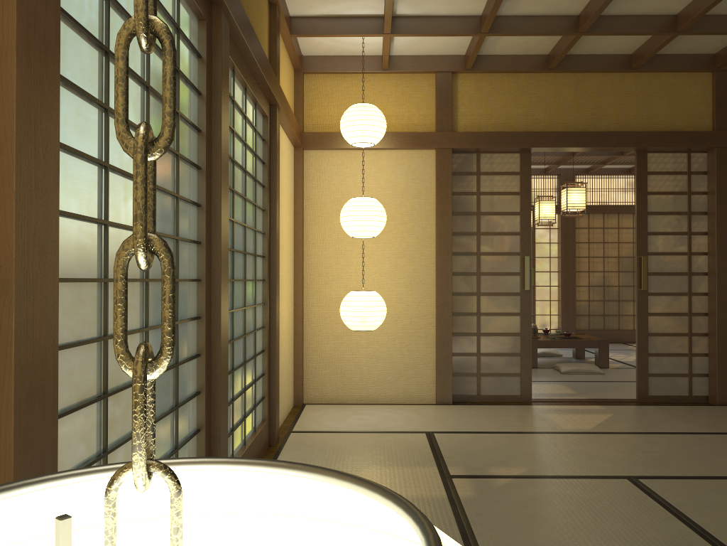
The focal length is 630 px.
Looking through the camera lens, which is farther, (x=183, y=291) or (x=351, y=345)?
(x=351, y=345)

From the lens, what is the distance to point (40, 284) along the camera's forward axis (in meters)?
1.19

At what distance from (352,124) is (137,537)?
15.0 feet

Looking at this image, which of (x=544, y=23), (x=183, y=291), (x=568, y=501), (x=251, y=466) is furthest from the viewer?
(x=544, y=23)

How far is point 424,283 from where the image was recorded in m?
5.53

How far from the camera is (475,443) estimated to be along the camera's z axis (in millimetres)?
4141

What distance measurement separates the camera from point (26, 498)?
0.26 metres

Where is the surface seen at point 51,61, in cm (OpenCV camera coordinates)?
(-61, -41, 123)

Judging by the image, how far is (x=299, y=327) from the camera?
544 cm

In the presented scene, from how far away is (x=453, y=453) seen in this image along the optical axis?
3.89 m

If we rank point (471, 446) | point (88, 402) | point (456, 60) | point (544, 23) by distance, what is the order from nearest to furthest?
point (88, 402), point (471, 446), point (544, 23), point (456, 60)

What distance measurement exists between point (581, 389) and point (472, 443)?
2480 millimetres

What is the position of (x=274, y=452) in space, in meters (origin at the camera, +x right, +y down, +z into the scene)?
(-0.56, 1.13, 3.96)

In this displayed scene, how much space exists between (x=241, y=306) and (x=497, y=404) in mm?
2889

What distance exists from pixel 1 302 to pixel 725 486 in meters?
3.48

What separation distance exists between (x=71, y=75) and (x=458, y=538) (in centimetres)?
222

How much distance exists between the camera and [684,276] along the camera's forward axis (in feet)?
18.5

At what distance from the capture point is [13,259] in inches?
43.6

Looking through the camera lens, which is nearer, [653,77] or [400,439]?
[400,439]

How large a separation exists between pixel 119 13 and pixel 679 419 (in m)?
4.76

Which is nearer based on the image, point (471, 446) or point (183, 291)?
point (183, 291)

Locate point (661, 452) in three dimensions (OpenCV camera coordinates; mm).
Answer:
(1854, 1116, 3919)

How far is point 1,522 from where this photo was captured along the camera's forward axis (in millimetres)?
267
